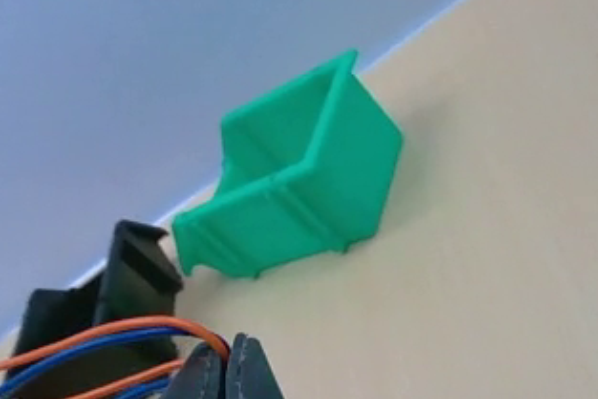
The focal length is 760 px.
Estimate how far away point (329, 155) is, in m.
0.484
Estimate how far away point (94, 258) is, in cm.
84.0
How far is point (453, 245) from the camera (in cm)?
45.0
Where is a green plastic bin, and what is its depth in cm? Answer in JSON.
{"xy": [314, 147], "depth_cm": 47.4}
